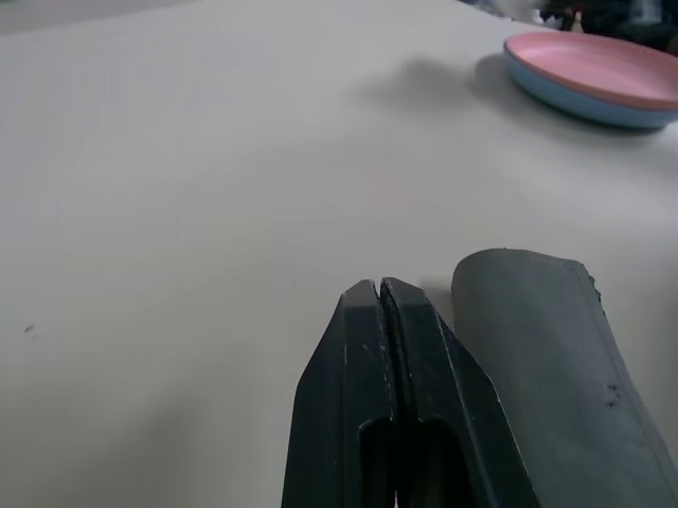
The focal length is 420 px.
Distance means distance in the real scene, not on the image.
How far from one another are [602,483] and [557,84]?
337mm

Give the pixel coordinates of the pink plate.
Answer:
(593,61)

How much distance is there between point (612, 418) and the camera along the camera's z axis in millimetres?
134

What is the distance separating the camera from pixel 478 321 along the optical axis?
0.168 meters

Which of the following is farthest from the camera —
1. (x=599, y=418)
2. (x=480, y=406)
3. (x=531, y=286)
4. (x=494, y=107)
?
(x=494, y=107)

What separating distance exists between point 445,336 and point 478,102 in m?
0.354

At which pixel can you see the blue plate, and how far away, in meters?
(566, 97), 0.358 meters

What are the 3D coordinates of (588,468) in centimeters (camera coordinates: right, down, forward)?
(7.3, 6.2, 12.1)

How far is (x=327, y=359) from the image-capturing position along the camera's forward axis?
70 millimetres

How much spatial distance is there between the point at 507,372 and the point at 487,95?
31.3 cm

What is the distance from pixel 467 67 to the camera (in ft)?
1.395

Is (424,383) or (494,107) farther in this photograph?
(494,107)

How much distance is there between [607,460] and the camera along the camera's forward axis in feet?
0.405

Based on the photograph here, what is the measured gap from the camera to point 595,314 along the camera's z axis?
16.6 cm

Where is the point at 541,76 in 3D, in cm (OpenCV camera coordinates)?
(17.5, -15.6, 36.2)

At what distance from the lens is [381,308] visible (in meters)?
0.080

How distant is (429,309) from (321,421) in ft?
0.093

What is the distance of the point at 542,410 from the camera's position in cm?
13.4

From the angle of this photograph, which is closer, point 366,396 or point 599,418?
point 366,396
